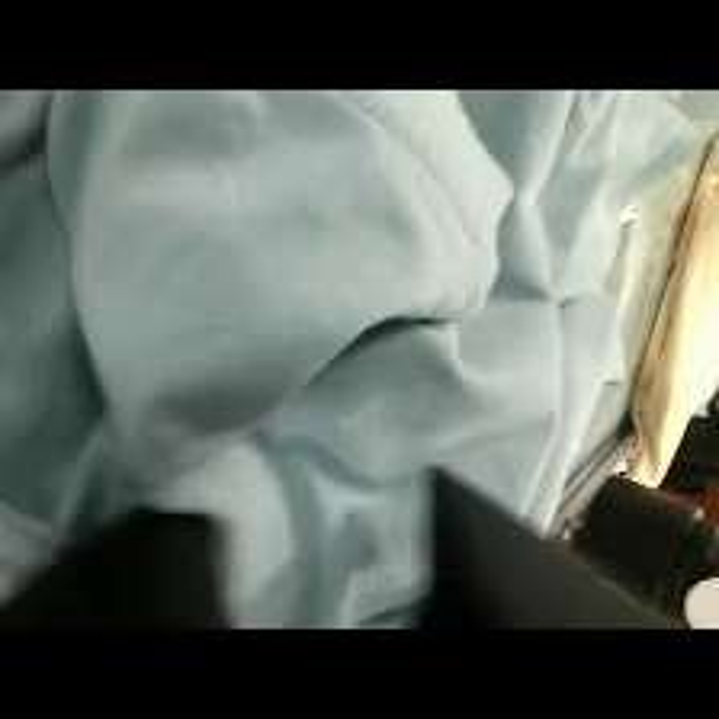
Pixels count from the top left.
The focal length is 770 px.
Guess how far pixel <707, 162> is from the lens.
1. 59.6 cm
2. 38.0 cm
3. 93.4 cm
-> 1
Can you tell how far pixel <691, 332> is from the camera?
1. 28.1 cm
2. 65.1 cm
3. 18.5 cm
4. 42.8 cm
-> 2
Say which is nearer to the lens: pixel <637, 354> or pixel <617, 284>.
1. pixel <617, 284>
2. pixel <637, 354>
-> 1
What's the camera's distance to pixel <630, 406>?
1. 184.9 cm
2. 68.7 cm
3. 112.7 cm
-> 2
